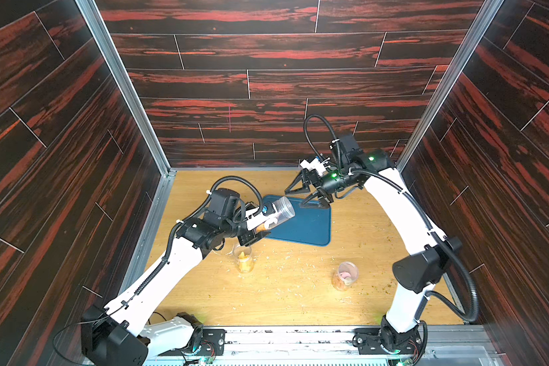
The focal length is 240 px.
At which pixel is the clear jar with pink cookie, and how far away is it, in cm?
(346, 276), 83.7 cm
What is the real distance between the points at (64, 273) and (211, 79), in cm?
75.3
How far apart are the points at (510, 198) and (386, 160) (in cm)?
43.5
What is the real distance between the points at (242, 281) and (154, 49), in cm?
85.1
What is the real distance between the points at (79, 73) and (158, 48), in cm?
24.9
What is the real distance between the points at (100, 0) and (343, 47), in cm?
75.7
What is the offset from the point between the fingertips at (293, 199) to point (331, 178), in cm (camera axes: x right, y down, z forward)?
9.5, -5.8, -7.4
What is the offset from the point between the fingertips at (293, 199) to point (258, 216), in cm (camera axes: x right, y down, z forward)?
-9.8, 4.1, -8.5
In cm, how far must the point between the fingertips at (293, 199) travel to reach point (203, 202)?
26.0
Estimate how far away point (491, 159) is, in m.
0.733
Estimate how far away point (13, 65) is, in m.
0.529
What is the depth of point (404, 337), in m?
0.647
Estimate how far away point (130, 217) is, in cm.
95.8
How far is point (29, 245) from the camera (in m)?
0.560
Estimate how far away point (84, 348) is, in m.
0.414
